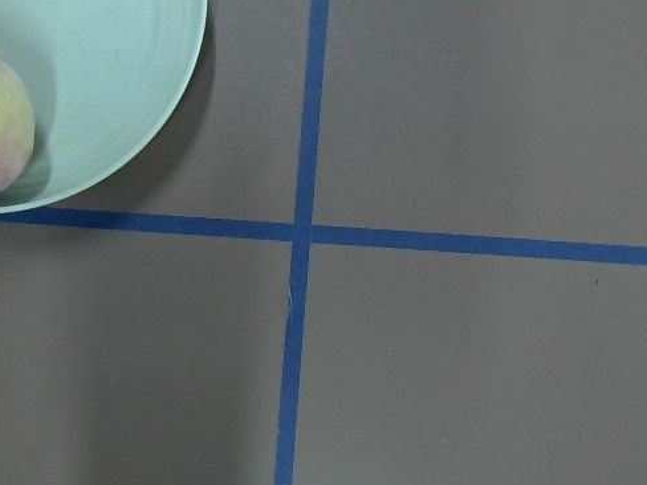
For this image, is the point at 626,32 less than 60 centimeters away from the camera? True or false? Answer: true
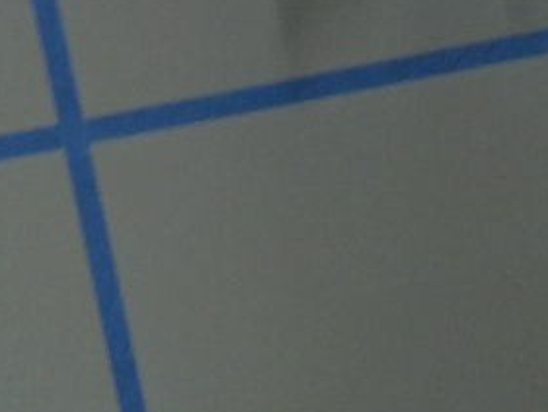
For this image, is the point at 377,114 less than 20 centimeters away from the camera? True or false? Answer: false
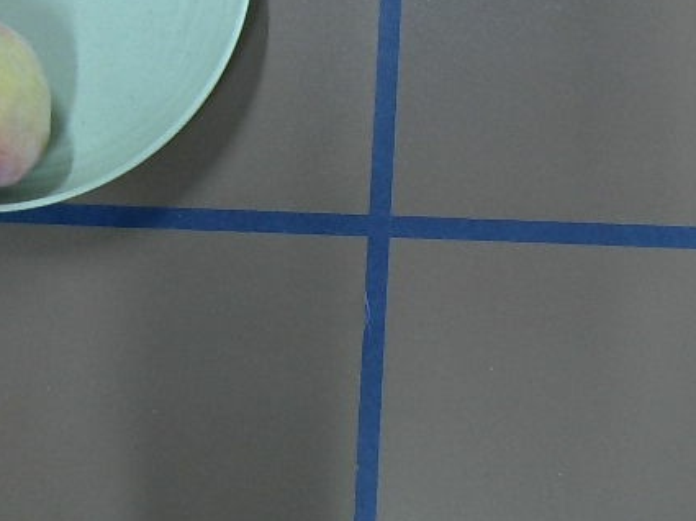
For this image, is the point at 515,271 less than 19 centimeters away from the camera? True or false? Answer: false
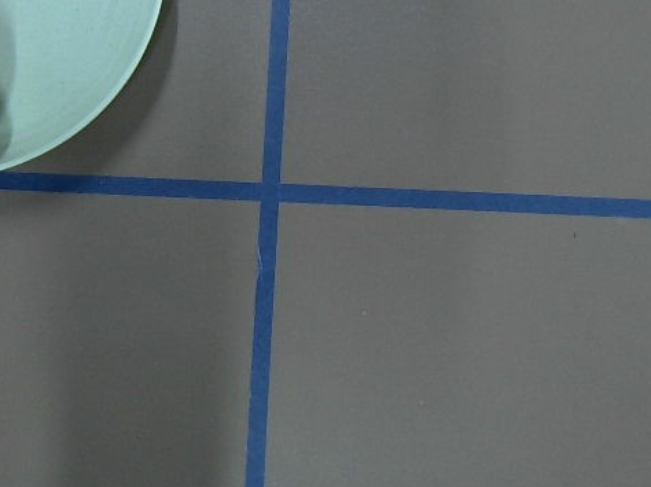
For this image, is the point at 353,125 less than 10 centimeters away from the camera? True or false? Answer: false
